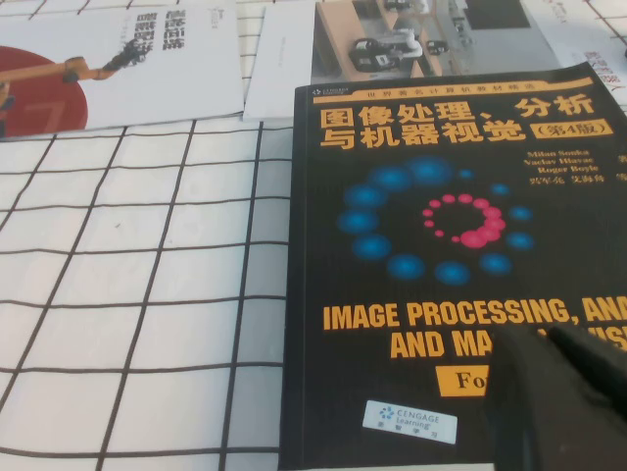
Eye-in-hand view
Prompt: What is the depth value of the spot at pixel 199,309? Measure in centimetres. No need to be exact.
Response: 31

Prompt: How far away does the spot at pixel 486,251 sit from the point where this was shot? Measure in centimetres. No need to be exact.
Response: 27

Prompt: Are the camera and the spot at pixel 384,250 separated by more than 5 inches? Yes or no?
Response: yes

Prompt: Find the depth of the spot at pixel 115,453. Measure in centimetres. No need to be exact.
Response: 25

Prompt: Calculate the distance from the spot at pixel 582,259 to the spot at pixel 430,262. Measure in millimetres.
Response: 65

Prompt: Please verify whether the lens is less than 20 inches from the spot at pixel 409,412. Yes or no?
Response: yes

